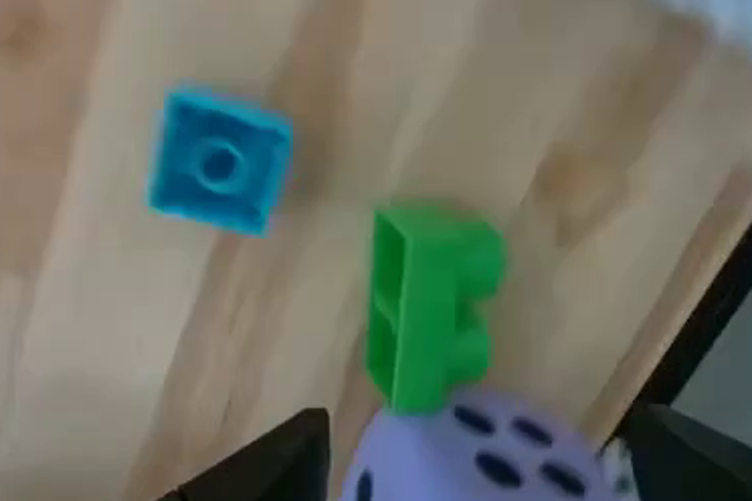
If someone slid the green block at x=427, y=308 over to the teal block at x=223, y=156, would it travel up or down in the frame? Up.
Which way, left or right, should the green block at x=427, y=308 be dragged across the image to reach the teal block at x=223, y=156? Left.
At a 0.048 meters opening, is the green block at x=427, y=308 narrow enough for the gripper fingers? Yes.
